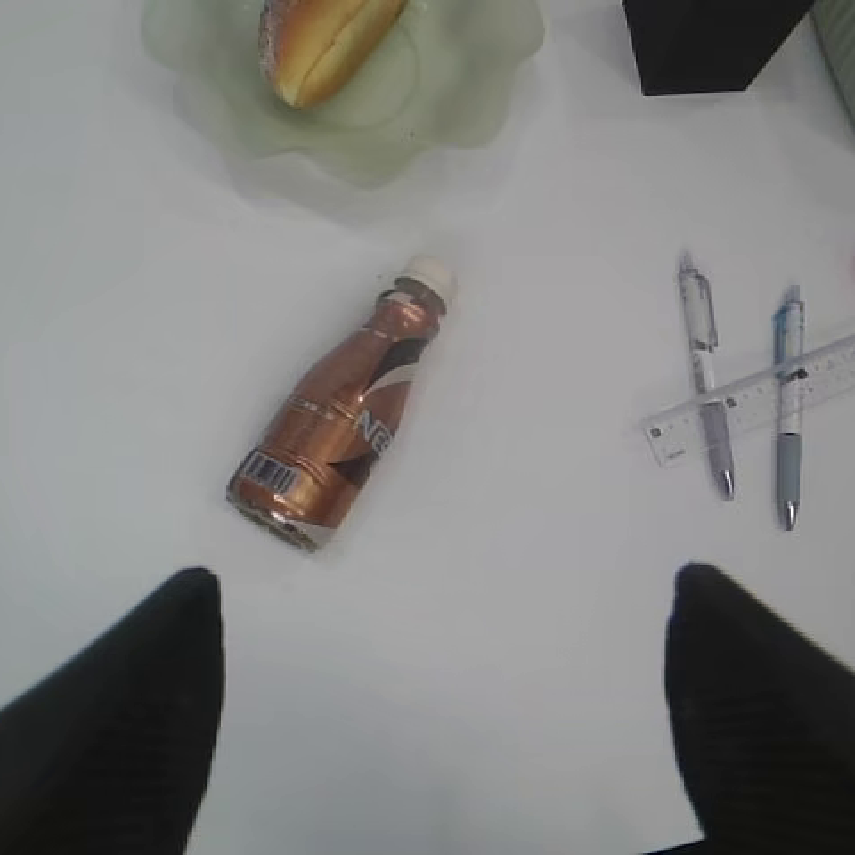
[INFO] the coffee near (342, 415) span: 162 millimeters
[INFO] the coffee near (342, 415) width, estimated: 53 millimeters
